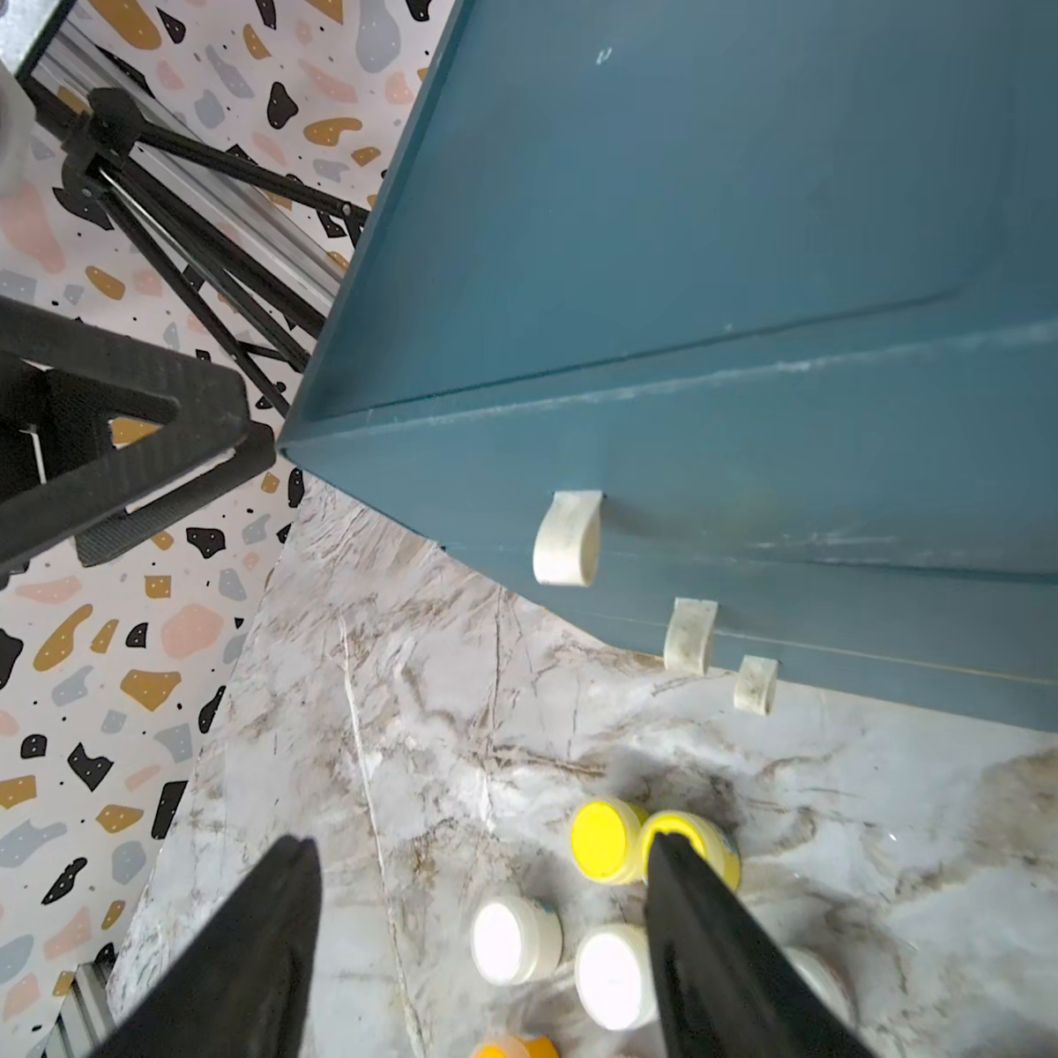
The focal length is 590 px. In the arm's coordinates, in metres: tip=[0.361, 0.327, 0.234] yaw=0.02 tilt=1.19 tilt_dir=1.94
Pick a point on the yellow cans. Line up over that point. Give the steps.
Yellow cans: at (605, 838)
Going straight down, the gripper lands at: (843, 923)
Gap right in the image ≈ -0.081 m
Gap up in the image ≈ 0.031 m
Image right, in the arm's axes = (cos(yaw), sin(yaw)) = (cos(0.02), sin(0.02)) = (1.000, 0.020)
Image up, in the arm's axes = (-sin(yaw), cos(yaw)) = (-0.020, 1.000)
Move = gap right × image right + gap up × image up = -0.081 × (1.000, 0.020) + 0.031 × (-0.020, 1.000) = (-0.082, 0.029) m
Target = tip + move = (0.361, 0.327) + (-0.082, 0.029) = (0.279, 0.356) m
Length of the move = √((-0.082)² + 0.029²) = 0.087 m
Lined up already (within 0.02 m)? 0.087 ≥ 0.02, so no
